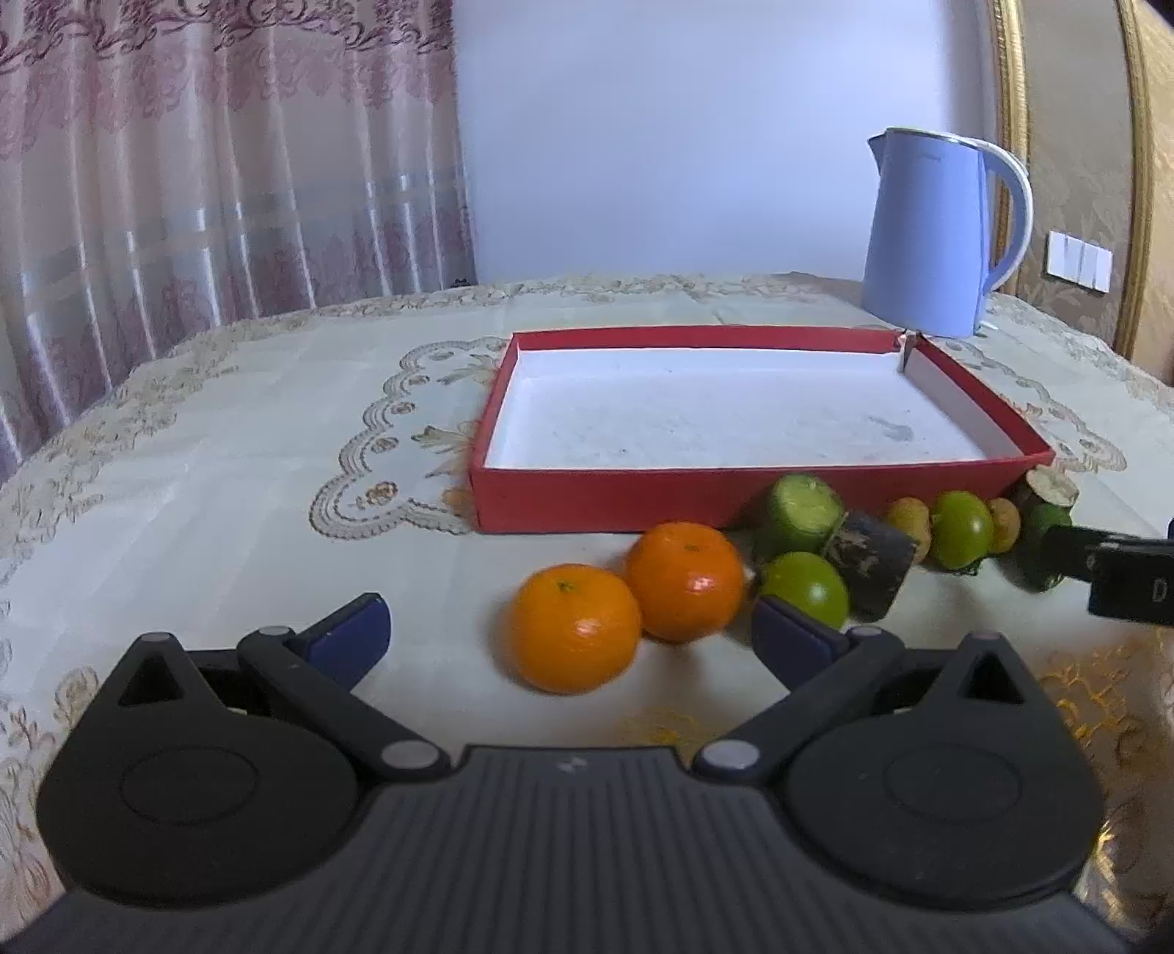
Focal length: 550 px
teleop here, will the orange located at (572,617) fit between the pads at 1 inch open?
no
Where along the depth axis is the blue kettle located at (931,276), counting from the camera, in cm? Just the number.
46.9
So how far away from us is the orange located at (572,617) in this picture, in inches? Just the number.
6.2
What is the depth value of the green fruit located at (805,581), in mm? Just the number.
167
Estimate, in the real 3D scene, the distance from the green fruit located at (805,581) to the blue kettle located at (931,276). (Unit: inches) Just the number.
19.5
